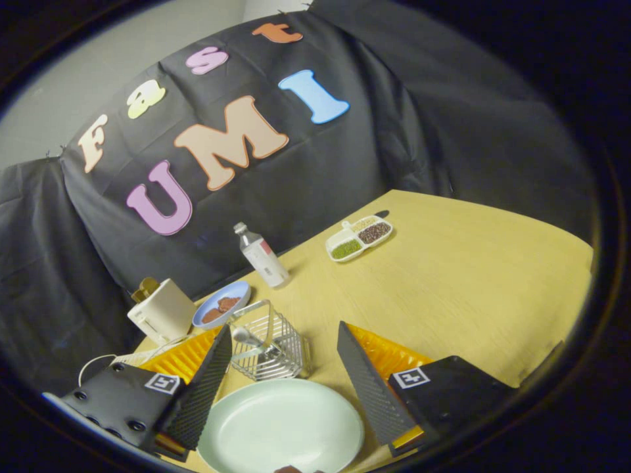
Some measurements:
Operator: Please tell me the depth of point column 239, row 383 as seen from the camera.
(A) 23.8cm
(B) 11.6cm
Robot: A
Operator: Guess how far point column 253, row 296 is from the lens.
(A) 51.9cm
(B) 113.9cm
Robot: A
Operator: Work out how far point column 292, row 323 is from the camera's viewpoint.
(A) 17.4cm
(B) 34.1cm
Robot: B
